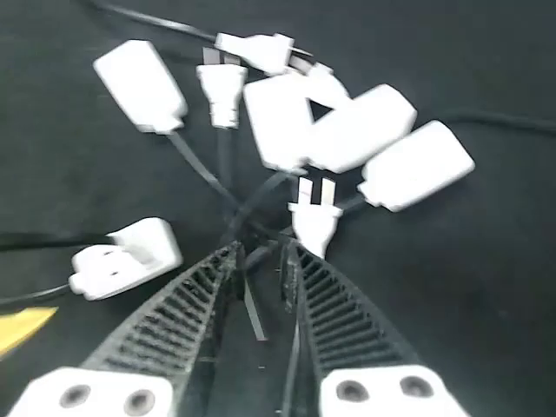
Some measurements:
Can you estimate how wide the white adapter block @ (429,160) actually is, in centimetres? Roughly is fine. ~3 centimetres
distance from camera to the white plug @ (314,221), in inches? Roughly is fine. ~8 inches
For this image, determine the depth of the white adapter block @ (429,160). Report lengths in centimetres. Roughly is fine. ~21 centimetres
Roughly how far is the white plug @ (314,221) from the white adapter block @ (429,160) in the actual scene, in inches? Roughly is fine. ~3 inches
